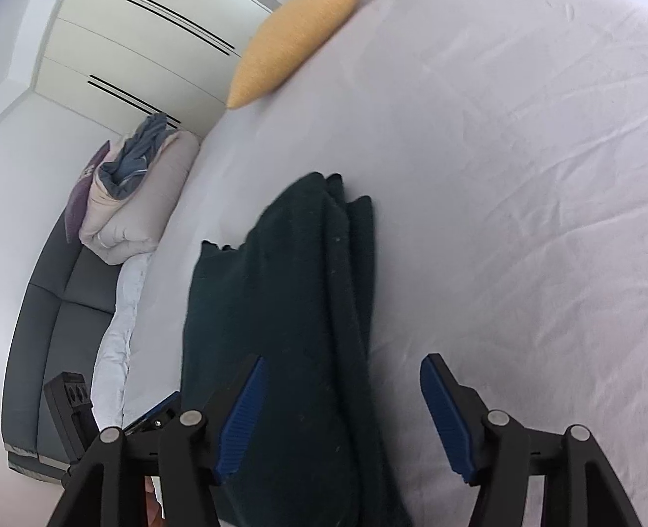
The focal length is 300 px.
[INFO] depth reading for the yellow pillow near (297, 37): 0.49 metres
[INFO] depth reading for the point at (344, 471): 0.12 metres
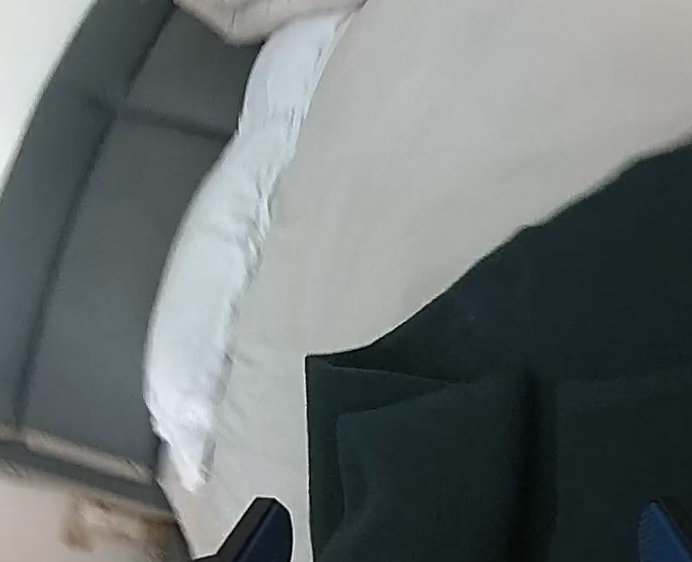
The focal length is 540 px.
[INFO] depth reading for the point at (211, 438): 0.86 metres
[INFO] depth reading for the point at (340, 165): 0.67 metres
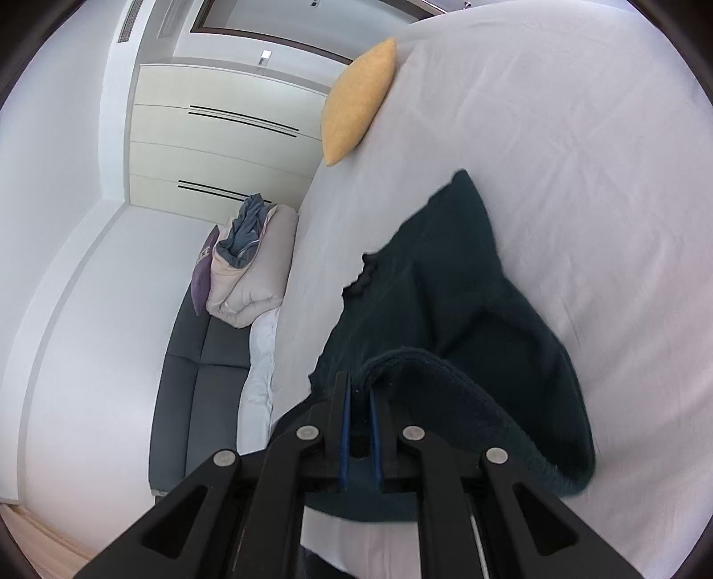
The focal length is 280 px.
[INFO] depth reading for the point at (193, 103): 1.57 metres
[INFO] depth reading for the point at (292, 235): 1.53 metres
